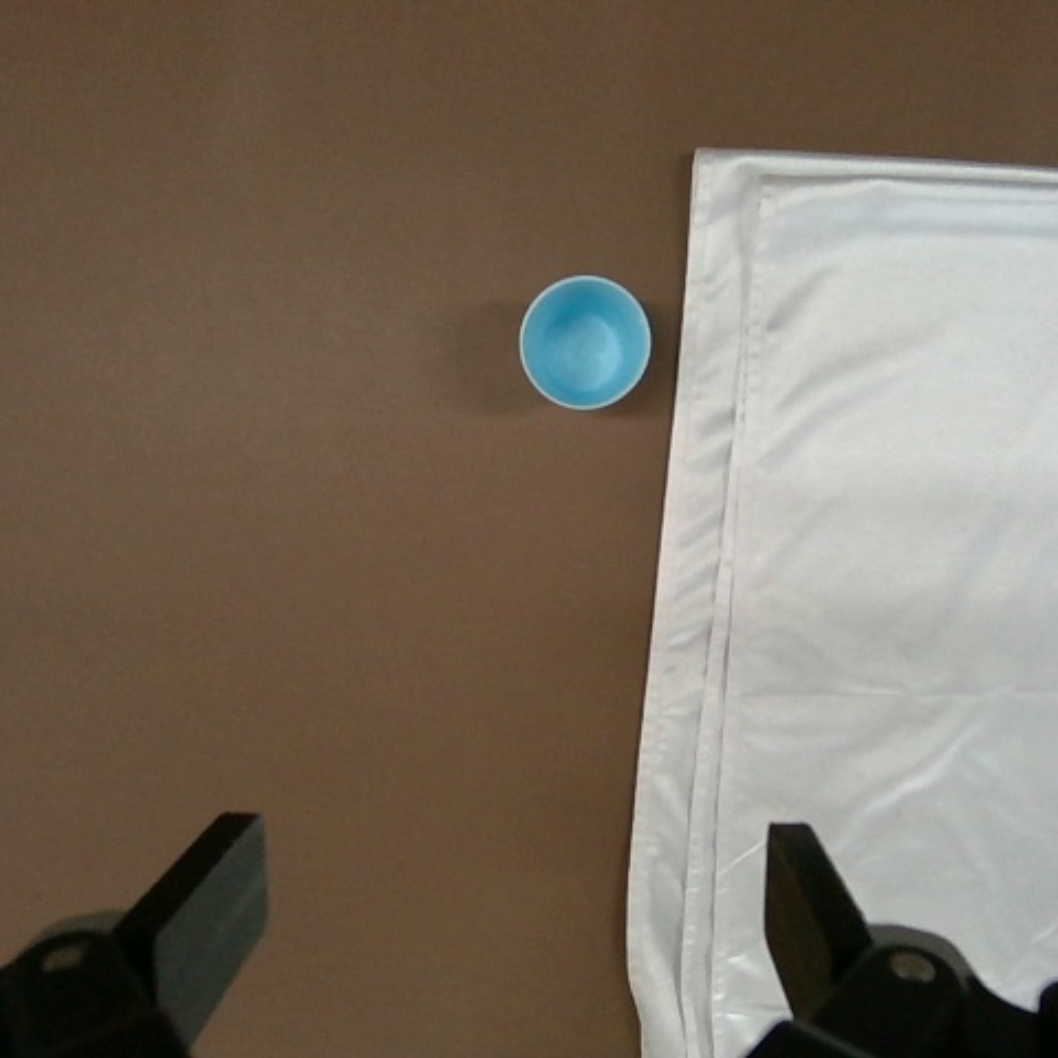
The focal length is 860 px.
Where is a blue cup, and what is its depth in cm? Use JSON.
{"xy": [587, 340], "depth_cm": 57.3}
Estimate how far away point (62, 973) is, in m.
0.102
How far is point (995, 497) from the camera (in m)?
0.594
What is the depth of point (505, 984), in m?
0.642
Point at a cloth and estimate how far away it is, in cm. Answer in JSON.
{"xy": [964, 618], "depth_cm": 60.5}
